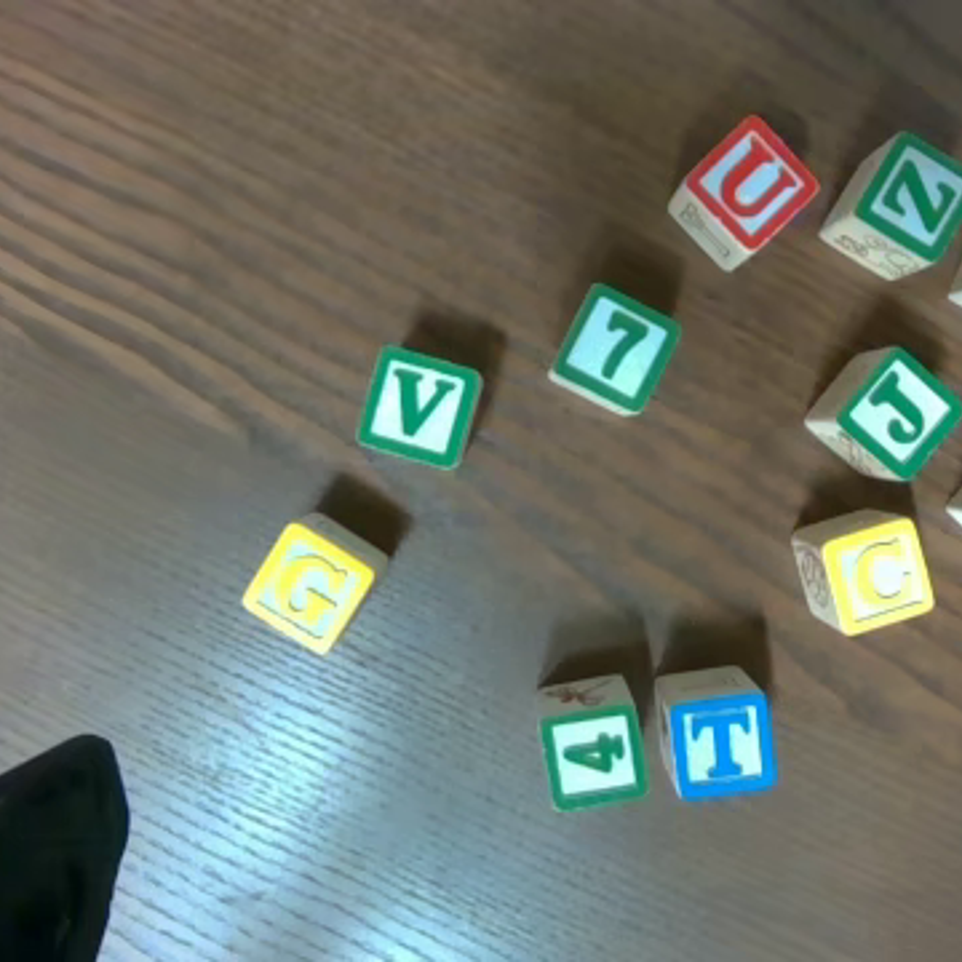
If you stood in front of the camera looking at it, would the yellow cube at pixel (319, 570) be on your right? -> yes
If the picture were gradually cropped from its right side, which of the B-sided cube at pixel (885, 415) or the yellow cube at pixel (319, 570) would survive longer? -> the yellow cube
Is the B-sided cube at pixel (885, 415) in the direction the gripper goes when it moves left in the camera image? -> no
